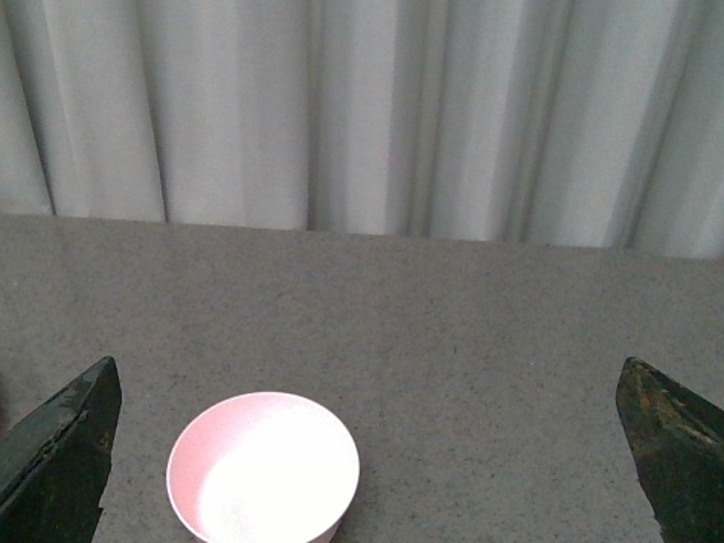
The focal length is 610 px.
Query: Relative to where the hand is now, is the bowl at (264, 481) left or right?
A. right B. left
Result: B
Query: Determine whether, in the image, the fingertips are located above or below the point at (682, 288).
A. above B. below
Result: B
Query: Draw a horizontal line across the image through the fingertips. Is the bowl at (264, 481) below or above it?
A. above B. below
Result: B
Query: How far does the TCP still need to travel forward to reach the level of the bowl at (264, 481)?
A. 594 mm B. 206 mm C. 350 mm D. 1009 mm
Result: B
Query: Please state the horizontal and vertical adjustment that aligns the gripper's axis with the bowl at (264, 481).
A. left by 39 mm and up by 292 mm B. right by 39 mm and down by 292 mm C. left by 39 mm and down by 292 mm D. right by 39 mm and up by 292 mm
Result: C
